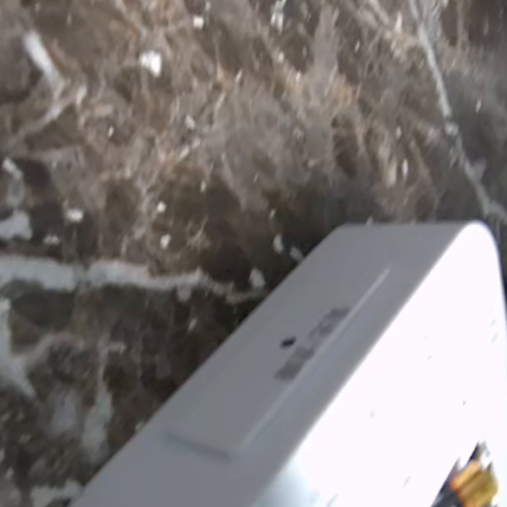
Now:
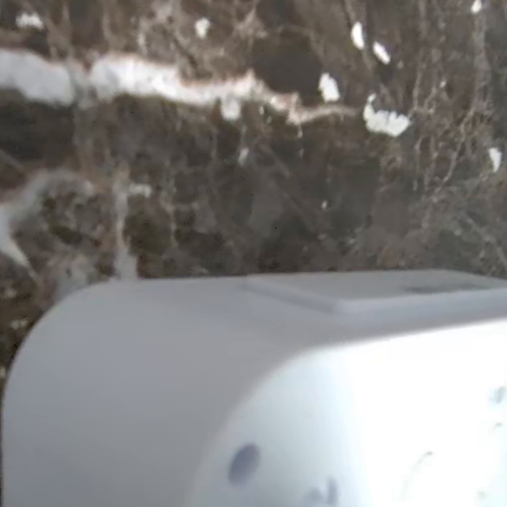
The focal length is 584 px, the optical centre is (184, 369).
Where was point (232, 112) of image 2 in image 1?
[185, 295]
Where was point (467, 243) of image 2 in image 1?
hidden
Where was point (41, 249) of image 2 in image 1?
[45, 386]
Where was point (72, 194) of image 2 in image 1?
[69, 349]
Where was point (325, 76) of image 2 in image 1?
[254, 271]
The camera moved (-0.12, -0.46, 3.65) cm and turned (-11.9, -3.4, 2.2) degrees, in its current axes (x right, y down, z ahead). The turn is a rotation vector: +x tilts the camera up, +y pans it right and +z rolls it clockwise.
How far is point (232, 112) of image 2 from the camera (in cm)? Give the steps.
Same point in image 1: (185, 295)
Lens distortion: small, but non-square pixels can throw off triangulation
Estimated depth ≈ 10.6 cm
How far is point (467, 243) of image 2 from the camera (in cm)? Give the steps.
Same point in image 1: hidden, so can't triangulate
Estimated depth ≈ 17.3 cm
